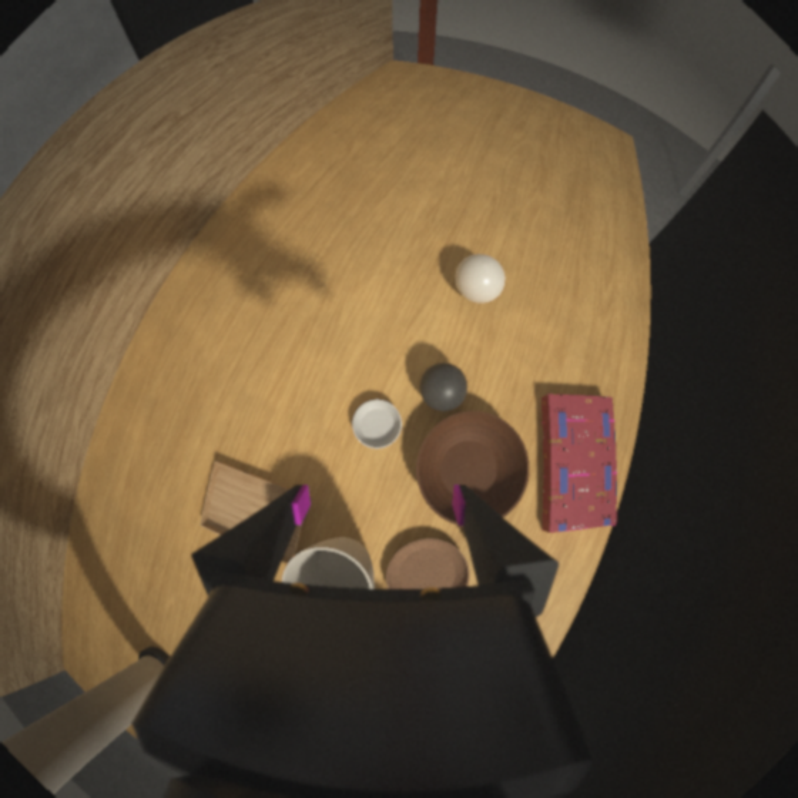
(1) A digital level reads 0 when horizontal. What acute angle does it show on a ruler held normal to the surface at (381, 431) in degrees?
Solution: 89 deg
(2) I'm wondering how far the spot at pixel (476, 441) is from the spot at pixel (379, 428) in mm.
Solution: 118 millimetres
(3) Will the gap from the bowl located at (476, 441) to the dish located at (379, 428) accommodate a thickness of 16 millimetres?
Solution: yep
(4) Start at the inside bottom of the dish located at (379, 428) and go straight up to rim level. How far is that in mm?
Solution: 13 millimetres
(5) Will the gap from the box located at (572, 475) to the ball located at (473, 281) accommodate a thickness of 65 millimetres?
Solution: yep
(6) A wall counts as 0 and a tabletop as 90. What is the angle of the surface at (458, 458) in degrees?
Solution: 90 deg
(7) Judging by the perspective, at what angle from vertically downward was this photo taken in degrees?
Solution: 13 deg
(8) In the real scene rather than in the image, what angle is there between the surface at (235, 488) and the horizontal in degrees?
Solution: 0 deg
